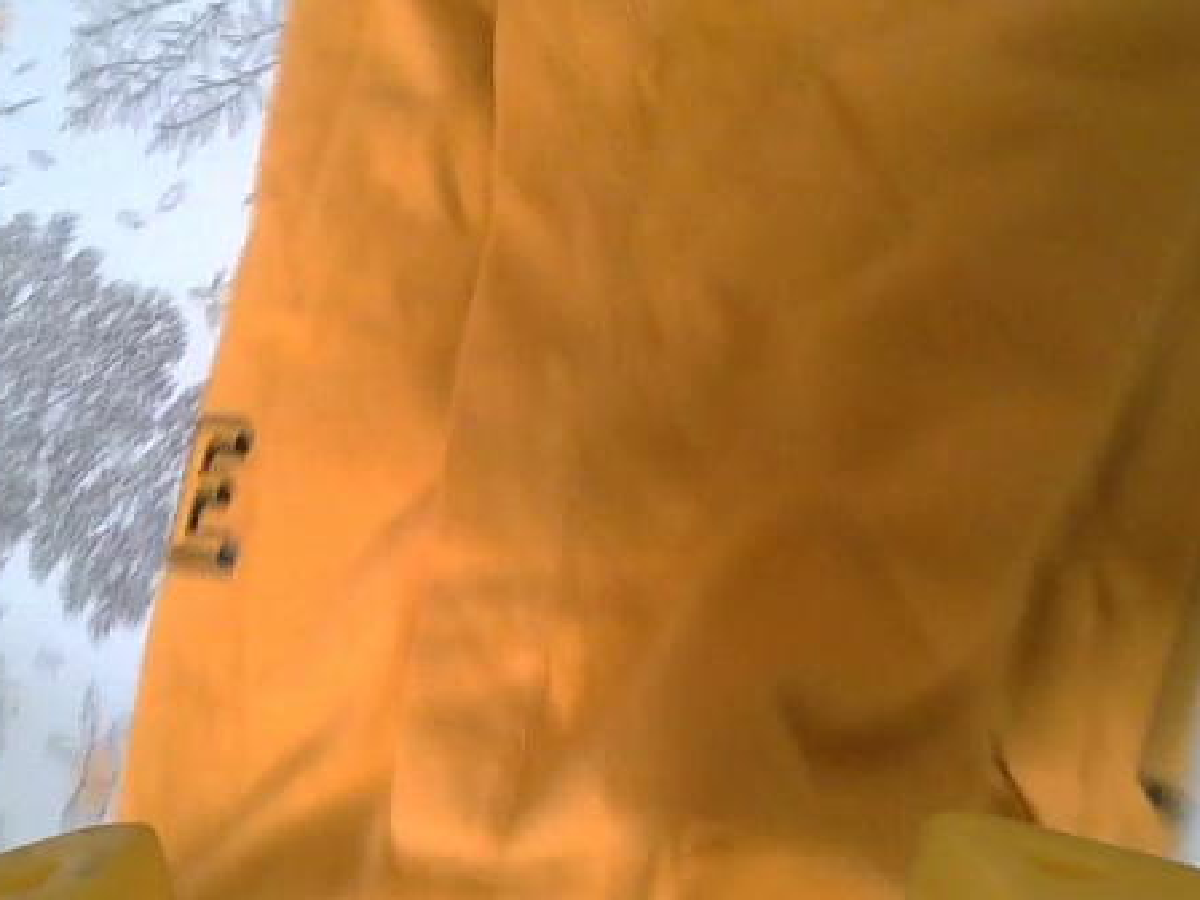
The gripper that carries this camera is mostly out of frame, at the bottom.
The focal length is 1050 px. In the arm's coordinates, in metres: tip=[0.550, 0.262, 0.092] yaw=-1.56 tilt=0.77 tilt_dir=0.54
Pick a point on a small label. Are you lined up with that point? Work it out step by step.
Small label: pixel (212, 494)
Spot straight below the gripper: (693, 814)
Gap right in the image: about -0.084 m
Gap up in the image: about 0.050 m
Image right, in the arm's axes = (cos(yaw), sin(yaw)) = (cos(-1.56), sin(-1.56)) = (0.011, -1.000)
Image up, in the arm's axes = (-sin(yaw), cos(yaw)) = (1.000, 0.011)
Move = gap right * image right + gap up * image up = -0.084 * (0.011, -1.000) + 0.050 * (1.000, 0.011) = (0.049, 0.085) m
Goal = tip + move = (0.550, 0.262) + (0.049, 0.085) = (0.599, 0.347) m
Distance to move = sqrt(0.049^2 + 0.085^2) = 0.098 m
Lined up (within 0.02 m)? 0.098 >= 0.02, so no
